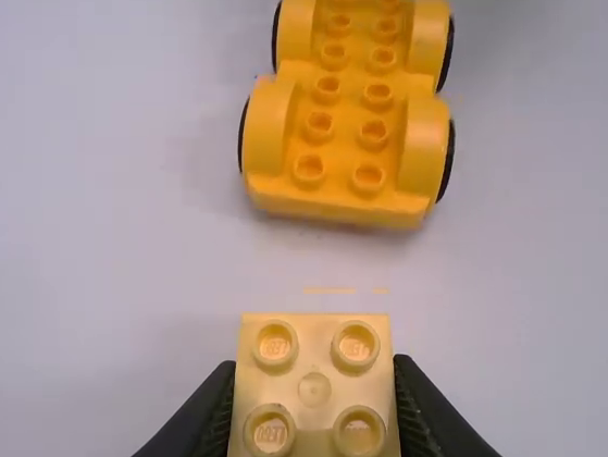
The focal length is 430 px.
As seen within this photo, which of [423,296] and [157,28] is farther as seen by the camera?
[157,28]

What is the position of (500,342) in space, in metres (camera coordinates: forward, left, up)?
(0.117, -0.055, -0.032)

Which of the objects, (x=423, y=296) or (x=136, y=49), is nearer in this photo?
(x=423, y=296)

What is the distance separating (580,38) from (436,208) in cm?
11.3

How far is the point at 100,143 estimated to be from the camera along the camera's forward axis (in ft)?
0.506

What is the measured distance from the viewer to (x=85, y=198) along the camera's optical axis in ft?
0.469

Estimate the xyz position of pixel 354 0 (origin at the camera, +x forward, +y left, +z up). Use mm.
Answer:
(153, -18, 83)

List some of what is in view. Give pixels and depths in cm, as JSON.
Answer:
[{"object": "four-stud brick", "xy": [314, 391], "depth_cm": 8.5}]

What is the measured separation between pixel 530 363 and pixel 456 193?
0.057m

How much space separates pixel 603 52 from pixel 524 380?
0.146 m

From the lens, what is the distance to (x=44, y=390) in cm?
11.4

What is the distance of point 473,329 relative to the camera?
119 mm

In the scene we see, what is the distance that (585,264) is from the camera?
0.420 feet

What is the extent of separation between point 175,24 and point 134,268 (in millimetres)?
116

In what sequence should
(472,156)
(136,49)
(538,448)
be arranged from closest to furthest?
(538,448) < (472,156) < (136,49)

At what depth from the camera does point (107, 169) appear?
149mm

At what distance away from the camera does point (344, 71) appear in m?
0.141

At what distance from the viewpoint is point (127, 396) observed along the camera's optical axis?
0.112 metres
